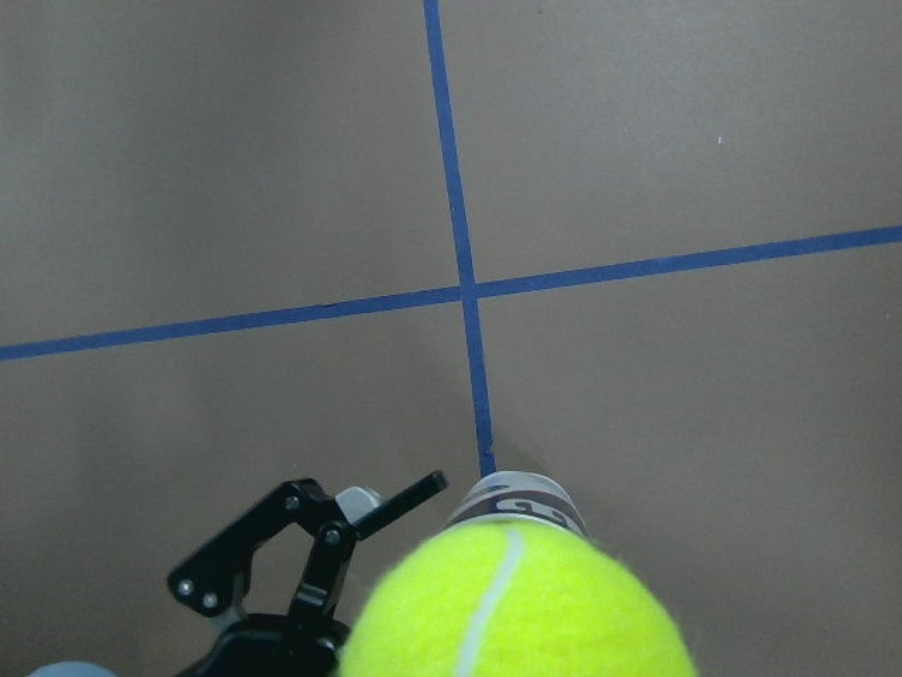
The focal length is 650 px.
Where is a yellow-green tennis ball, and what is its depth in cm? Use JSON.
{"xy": [515, 598], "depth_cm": 12.7}
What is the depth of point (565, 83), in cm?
43.3
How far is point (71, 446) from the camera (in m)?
0.443
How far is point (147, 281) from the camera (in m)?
0.451
